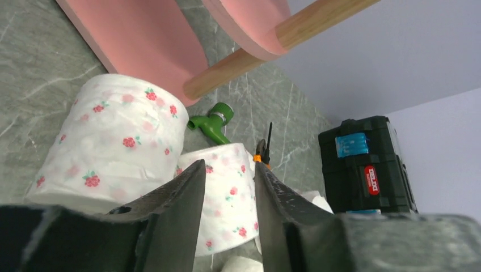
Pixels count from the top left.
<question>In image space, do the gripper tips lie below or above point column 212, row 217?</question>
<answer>above</answer>
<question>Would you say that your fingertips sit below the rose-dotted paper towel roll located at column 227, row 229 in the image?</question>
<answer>no</answer>
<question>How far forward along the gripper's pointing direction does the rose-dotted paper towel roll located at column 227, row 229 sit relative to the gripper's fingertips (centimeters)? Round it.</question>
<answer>1</answer>
